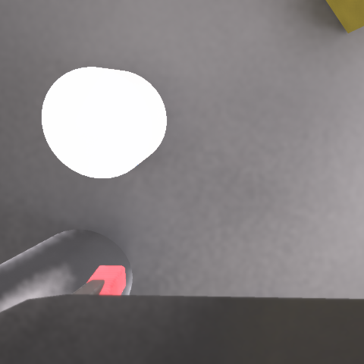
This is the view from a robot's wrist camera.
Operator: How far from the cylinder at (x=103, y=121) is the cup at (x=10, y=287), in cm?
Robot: 7.8 cm.
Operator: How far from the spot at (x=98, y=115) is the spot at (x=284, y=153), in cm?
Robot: 9.9 cm.
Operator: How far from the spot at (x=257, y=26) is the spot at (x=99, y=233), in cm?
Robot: 14.8 cm.
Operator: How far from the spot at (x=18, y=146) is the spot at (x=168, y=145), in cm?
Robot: 8.5 cm.
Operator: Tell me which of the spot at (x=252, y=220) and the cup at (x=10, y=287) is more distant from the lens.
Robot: The spot at (x=252, y=220).
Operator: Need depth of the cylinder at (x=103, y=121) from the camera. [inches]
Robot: 6.6 in.
